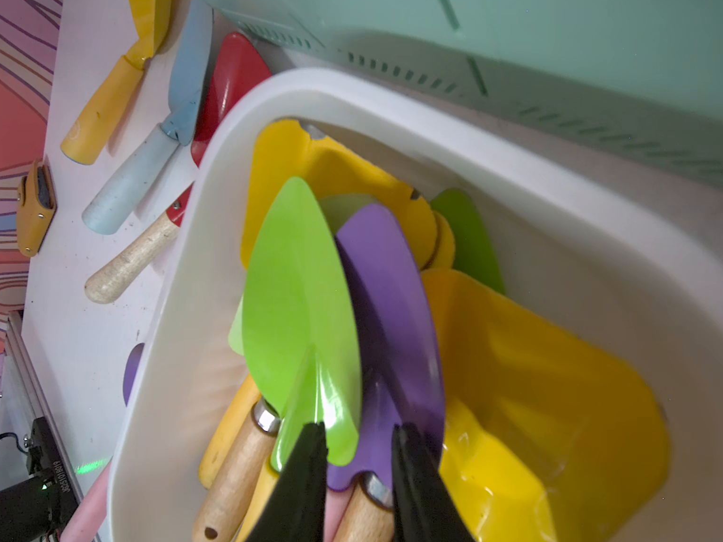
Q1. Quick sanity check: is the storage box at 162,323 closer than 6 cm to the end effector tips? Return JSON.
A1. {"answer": false}

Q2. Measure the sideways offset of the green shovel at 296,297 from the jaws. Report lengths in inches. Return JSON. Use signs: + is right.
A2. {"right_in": -1.0}

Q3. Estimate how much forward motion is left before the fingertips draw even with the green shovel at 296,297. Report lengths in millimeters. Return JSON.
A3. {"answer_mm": 35}

